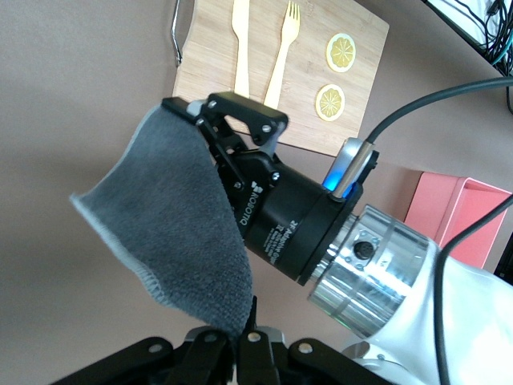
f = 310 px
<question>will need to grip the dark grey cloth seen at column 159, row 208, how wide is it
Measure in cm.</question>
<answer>6.1 centimetres.</answer>
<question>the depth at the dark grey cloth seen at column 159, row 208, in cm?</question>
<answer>16.8 centimetres.</answer>
